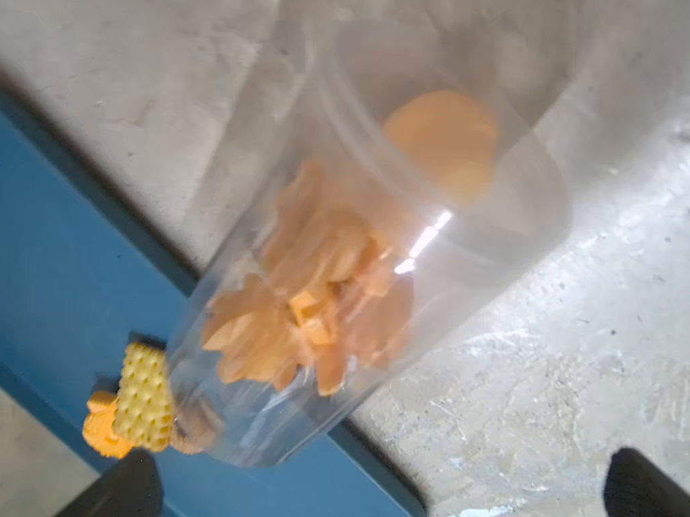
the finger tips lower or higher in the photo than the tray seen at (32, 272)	lower
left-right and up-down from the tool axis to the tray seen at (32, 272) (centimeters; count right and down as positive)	-18.9, 4.6
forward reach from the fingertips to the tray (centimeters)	14.4
